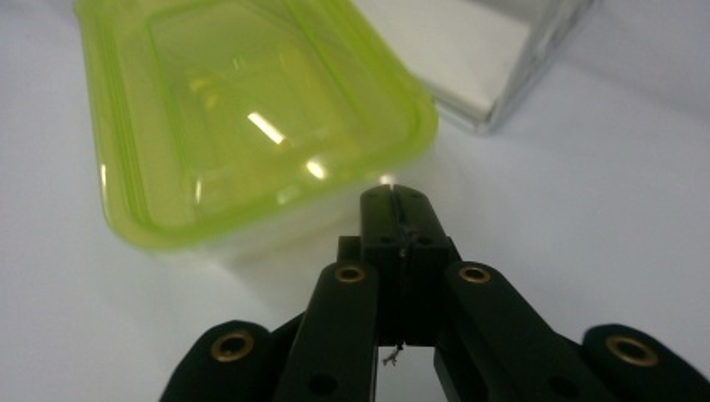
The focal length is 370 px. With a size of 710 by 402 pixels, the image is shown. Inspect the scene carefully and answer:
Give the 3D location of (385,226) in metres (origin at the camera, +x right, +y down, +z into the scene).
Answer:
(0.007, 0.006, 0.086)

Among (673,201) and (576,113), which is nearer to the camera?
(673,201)

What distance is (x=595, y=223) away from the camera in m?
0.16

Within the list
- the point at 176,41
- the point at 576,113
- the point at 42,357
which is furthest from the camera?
the point at 176,41

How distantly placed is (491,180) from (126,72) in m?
0.21

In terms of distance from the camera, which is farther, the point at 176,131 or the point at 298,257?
the point at 176,131

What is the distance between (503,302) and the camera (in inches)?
2.52

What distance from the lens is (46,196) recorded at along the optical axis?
16.9 cm

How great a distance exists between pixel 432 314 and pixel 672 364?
1.53 inches

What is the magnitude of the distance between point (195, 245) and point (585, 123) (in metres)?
0.20

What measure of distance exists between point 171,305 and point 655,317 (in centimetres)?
18.8

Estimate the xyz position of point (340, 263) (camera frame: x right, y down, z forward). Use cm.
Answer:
(-0.3, 1.3, 7.7)

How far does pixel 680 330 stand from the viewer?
136mm

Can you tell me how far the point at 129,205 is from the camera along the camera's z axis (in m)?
0.16

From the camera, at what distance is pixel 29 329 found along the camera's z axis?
13.8cm

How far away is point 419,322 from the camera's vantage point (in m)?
0.08

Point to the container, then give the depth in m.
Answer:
[243, 108], 0.187 m

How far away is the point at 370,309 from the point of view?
2.47 inches
